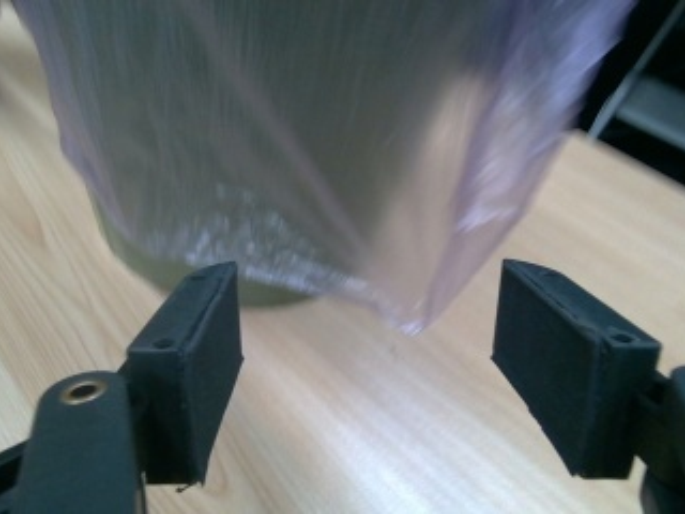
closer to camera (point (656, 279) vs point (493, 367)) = Point (493, 367).
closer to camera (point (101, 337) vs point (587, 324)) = Point (587, 324).
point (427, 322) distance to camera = 24.1cm.
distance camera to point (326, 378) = 21.2cm.
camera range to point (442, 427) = 20.8cm.
